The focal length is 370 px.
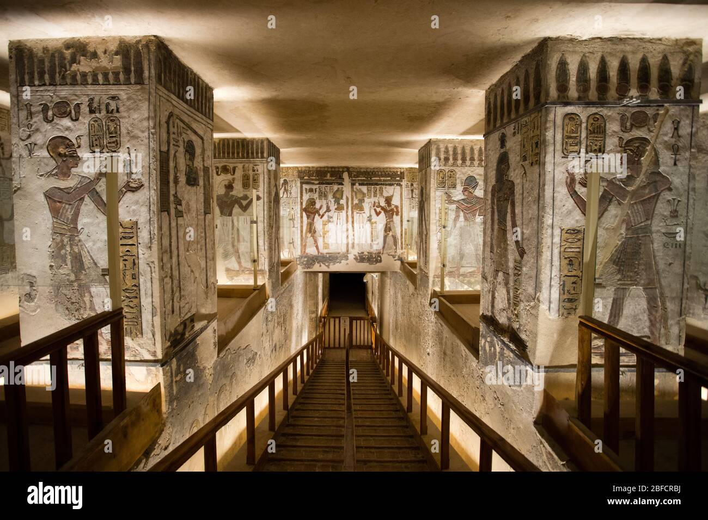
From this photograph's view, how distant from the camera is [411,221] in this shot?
10.2 m

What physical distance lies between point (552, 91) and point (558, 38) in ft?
1.34

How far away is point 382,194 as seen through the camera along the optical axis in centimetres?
1007

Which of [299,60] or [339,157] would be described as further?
[339,157]

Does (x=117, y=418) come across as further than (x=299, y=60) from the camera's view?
No

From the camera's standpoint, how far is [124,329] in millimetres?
2701

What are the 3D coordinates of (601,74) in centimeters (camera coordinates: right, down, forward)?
(184, -138, 275)

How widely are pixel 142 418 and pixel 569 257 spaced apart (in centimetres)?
338

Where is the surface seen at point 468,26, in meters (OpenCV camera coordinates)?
(0.81, -1.66, 2.63)

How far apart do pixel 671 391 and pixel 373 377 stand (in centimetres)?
525

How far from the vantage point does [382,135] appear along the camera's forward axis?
6.31 metres

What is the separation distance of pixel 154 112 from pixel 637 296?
397cm

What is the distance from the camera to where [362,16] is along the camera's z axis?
250cm

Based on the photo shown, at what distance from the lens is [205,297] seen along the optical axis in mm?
3760

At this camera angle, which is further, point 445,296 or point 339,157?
point 339,157

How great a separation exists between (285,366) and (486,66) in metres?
3.99

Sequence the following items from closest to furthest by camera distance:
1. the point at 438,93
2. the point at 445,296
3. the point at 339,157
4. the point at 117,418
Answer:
the point at 117,418
the point at 438,93
the point at 445,296
the point at 339,157

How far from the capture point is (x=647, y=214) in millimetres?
2838

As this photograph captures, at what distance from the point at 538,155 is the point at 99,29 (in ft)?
11.0

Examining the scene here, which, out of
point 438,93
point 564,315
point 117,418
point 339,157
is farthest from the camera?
point 339,157

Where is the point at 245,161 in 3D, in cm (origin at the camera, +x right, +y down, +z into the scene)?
(-197, -179, 674)

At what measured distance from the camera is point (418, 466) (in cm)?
334

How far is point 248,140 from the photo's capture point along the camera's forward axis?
665 centimetres
